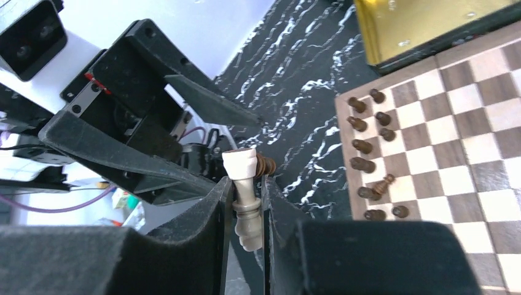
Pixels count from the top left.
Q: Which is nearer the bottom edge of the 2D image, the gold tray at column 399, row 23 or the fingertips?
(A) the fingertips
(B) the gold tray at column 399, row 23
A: A
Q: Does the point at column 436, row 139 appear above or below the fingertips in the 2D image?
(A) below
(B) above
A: B
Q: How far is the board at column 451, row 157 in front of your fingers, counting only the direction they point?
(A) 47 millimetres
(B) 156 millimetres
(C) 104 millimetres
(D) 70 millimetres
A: C
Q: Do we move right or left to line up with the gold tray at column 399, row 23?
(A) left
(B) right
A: B
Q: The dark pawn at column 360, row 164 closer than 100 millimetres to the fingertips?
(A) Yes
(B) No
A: B
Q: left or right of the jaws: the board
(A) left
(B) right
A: B
